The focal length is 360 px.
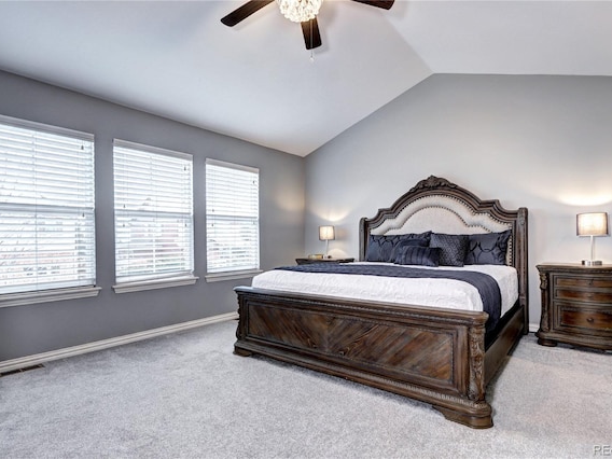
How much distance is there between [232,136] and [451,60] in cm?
290

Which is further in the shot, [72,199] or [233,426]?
[72,199]

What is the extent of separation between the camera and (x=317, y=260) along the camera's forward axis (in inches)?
203

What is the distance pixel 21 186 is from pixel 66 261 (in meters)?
0.73

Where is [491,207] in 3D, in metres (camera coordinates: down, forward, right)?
(-0.26, 4.22, 2.21)

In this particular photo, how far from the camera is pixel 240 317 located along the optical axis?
3368mm

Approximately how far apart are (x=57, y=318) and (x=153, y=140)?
2.02 metres

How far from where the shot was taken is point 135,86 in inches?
141

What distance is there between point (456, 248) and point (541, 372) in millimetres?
1574

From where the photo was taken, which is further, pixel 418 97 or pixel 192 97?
pixel 418 97

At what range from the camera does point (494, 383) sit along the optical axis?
2577 millimetres

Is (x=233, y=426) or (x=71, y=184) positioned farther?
(x=71, y=184)

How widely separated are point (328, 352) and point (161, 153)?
9.57ft

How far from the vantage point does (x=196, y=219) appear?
4.52 meters

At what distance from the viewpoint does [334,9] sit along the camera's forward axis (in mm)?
3264

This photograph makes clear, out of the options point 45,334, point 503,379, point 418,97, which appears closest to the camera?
point 503,379

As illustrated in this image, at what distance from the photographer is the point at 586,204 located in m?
3.73

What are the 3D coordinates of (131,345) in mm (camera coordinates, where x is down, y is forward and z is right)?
(1169, 3713, -1752)

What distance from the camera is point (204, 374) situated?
2.88m

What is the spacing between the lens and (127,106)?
3.87 meters

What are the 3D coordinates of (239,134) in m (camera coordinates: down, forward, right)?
(-1.28, 4.91, -0.89)

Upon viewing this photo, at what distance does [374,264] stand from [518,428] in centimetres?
217

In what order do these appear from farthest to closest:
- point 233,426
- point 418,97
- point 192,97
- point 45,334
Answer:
point 418,97 → point 192,97 → point 45,334 → point 233,426
